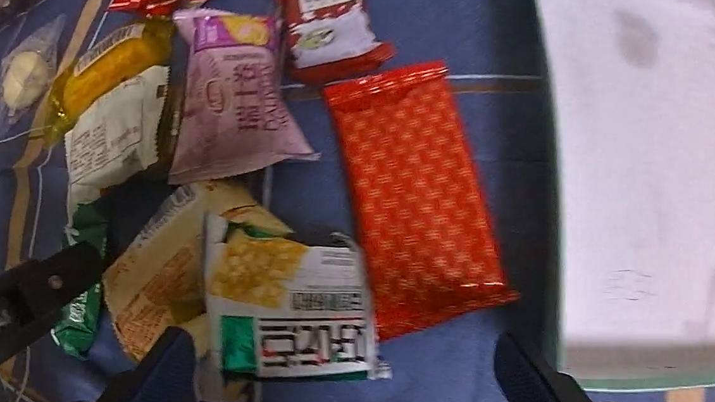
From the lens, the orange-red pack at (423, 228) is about 150 millimeters away.
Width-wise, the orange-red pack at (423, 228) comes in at 52 millimeters.
